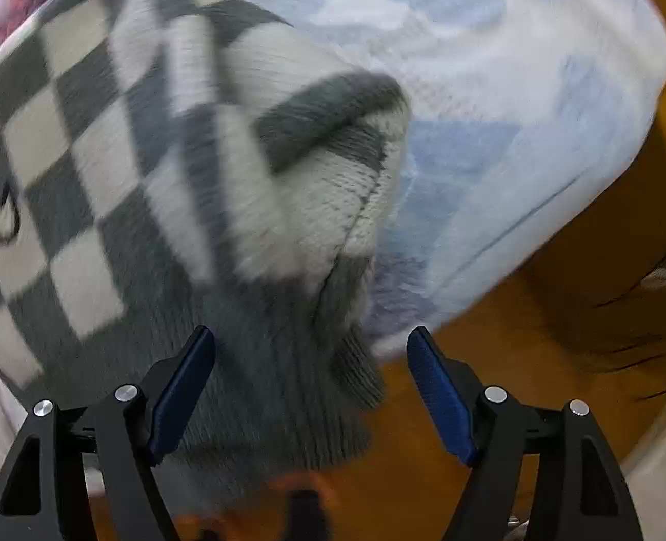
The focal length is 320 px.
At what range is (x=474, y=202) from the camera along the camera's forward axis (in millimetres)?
161

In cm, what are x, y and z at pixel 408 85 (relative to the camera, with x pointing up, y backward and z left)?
(11.1, -16.3, -4.8)

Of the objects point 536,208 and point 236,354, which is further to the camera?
point 536,208

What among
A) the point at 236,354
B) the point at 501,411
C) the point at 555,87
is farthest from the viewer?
the point at 555,87

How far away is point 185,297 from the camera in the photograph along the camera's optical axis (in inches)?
4.75

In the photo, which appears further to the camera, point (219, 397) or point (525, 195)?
point (525, 195)

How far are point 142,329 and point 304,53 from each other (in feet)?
0.477

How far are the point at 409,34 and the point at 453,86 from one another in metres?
0.052

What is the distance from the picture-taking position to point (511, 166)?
15.8 centimetres

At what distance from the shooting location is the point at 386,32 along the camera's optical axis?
0.550 feet

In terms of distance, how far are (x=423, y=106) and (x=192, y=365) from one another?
0.177 meters

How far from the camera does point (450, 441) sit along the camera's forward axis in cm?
7.9

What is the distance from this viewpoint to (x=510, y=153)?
0.516 ft

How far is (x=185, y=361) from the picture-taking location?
0.295ft

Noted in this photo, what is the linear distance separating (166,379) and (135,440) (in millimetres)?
24

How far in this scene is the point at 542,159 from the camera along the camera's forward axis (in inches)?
6.13

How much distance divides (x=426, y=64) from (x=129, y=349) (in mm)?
234

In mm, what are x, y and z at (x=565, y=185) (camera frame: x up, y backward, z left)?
(52, -159, -153)

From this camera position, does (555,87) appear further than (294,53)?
Yes

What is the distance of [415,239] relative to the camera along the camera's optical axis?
163 mm

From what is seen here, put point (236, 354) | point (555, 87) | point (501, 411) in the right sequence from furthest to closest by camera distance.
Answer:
point (555, 87), point (236, 354), point (501, 411)

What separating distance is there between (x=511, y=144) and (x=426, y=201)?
6.9 centimetres

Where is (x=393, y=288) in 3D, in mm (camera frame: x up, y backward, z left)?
(-10, -163, -32)
